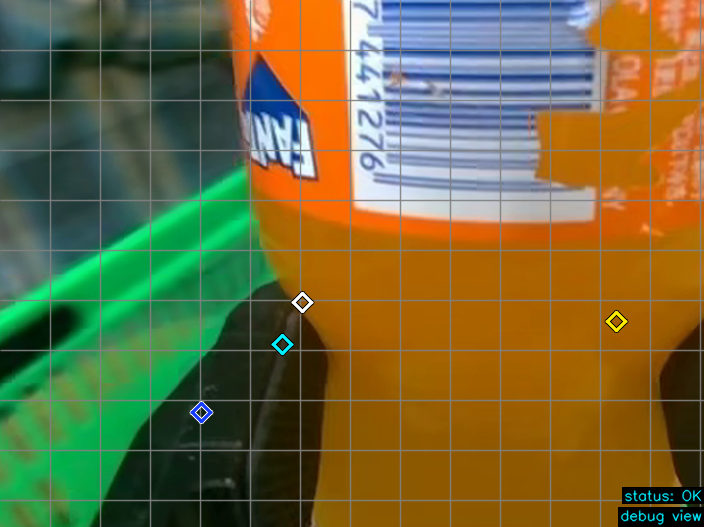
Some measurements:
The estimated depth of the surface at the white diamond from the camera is 0.080 m.
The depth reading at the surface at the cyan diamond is 0.078 m.
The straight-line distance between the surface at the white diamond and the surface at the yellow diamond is 0.035 m.
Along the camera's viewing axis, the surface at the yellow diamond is 0.065 m out.
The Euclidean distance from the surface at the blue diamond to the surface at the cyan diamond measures 0.013 m.
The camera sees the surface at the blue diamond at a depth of 0.069 m.
